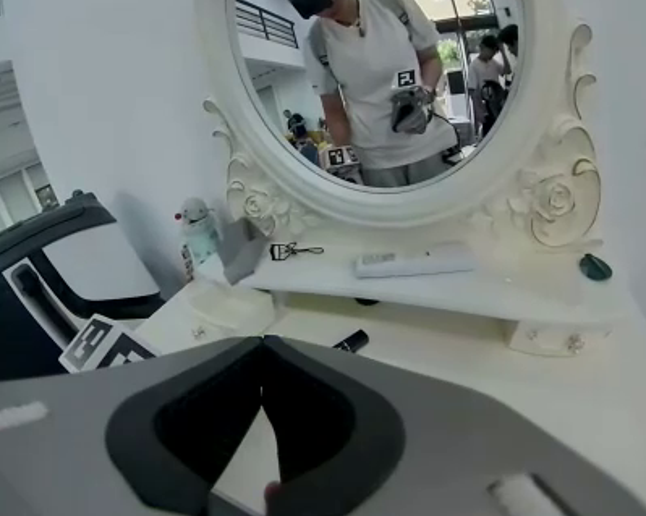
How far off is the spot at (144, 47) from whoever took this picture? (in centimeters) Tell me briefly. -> The range from the camera to the spot at (144, 47) is 33.0 centimeters.
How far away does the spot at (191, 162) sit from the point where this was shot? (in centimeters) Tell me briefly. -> From where the picture was taken, the spot at (191, 162) is about 48.2 centimeters away.
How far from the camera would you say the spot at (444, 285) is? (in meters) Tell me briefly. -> Measured from the camera, the spot at (444, 285) is 0.349 meters away.
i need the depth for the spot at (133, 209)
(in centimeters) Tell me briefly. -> Measured from the camera, the spot at (133, 209) is 70.0 centimeters away.
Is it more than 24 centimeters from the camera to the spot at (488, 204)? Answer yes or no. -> yes
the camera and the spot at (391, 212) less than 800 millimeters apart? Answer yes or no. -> yes
